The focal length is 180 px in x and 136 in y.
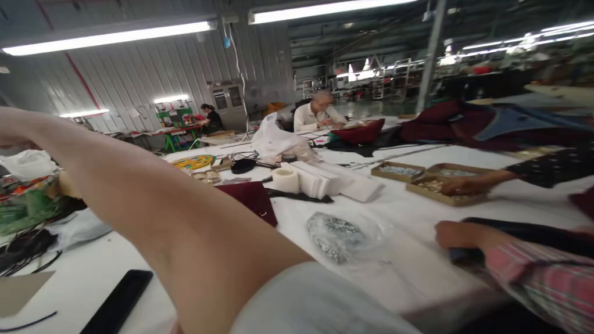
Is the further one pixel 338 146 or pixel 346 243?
pixel 338 146

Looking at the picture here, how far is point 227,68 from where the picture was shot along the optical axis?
12.208 ft

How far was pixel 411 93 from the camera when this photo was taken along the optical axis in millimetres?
8081

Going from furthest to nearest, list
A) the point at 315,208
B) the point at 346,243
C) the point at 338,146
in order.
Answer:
the point at 338,146 → the point at 315,208 → the point at 346,243

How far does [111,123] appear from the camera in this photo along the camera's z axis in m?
3.397

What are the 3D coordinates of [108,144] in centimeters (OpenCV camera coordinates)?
(-18.2, -2.7, 12.6)

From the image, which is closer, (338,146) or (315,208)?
(315,208)

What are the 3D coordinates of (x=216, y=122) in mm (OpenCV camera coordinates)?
(-1731, -1330, 3687)

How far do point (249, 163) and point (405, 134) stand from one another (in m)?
1.045

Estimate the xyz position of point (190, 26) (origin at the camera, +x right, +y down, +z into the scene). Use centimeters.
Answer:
(-58.6, -111.1, 83.3)

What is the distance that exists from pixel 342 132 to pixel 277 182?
774 millimetres

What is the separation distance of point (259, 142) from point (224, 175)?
338mm

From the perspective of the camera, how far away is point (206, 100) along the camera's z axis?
12.444 ft

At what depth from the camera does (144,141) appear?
3.806m

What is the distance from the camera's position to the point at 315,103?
70.88 inches

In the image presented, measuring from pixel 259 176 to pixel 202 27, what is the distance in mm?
1184

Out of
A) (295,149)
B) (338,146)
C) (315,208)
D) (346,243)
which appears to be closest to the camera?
(346,243)

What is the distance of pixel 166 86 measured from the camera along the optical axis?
3.375 meters

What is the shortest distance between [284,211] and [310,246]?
0.165 metres

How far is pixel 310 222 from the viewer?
2.074 feet

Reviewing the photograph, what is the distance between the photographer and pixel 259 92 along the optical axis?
431.9 cm

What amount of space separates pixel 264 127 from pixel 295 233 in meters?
0.639
